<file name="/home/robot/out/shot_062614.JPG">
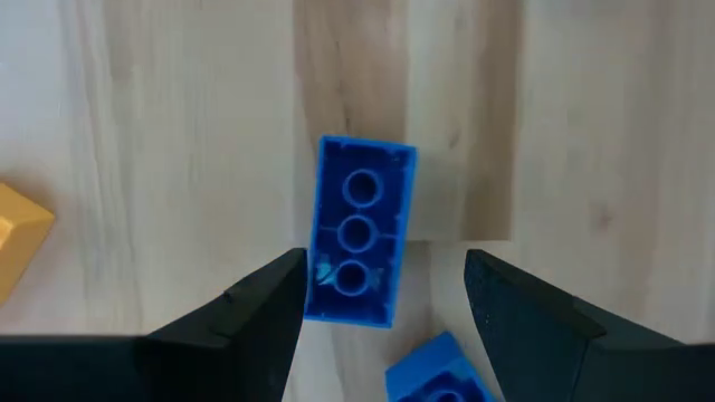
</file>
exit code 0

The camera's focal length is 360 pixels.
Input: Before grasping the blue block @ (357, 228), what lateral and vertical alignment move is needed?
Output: left: 1.1 centimetres and up: 0.7 centimetres
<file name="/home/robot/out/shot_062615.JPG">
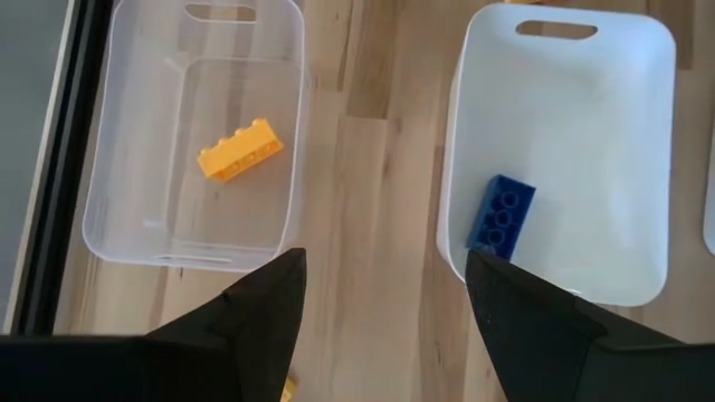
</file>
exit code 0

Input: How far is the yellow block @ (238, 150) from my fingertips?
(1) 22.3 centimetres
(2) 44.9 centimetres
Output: (1) 22.3 centimetres
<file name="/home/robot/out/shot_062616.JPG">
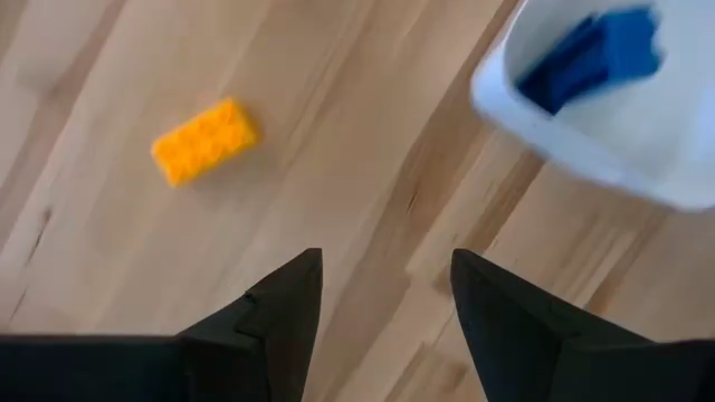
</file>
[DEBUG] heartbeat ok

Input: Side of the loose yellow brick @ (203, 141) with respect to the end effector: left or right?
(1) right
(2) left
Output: (2) left
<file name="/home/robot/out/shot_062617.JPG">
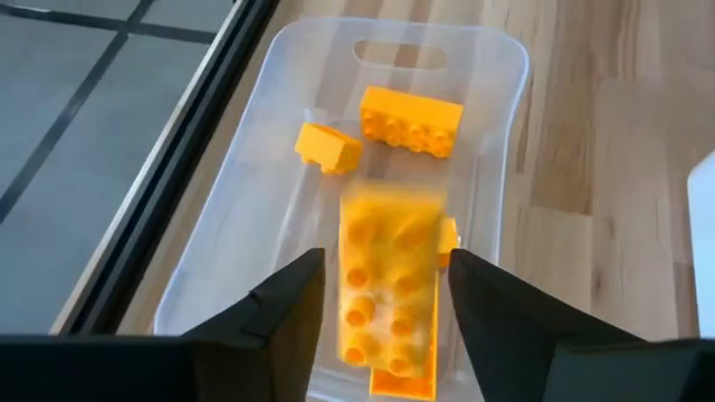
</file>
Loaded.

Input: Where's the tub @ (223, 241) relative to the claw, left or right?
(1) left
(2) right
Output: (1) left
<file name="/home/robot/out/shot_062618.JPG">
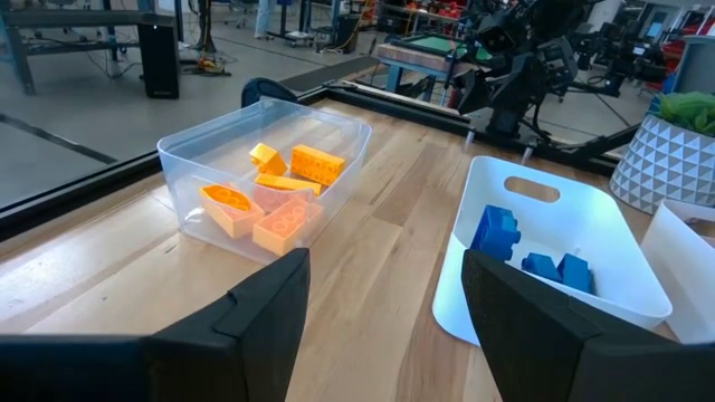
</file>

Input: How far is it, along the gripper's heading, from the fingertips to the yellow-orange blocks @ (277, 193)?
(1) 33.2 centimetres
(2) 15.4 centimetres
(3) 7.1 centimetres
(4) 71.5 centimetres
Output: (2) 15.4 centimetres
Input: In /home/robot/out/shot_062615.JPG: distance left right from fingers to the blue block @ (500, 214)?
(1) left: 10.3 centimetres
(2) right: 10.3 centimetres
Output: (2) right: 10.3 centimetres
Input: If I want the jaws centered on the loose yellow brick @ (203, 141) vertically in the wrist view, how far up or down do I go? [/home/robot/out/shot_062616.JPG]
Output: up: 1.3 centimetres
